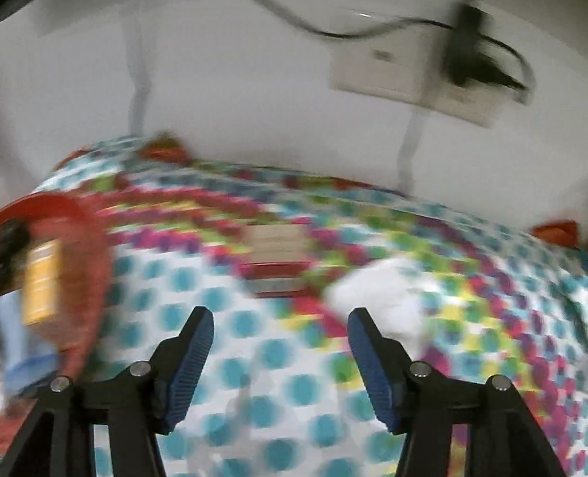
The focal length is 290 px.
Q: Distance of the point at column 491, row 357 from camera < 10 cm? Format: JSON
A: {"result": false}
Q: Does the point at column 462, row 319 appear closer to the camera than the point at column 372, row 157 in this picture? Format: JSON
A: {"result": true}
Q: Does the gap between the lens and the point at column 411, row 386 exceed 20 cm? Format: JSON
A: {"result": false}
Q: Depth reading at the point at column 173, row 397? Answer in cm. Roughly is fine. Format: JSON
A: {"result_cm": 7}
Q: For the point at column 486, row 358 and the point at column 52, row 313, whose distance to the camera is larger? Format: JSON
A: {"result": "point at column 486, row 358"}
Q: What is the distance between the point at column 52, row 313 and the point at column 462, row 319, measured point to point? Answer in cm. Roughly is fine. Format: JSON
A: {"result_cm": 33}
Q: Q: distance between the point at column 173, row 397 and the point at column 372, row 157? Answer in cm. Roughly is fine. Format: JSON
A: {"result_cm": 31}
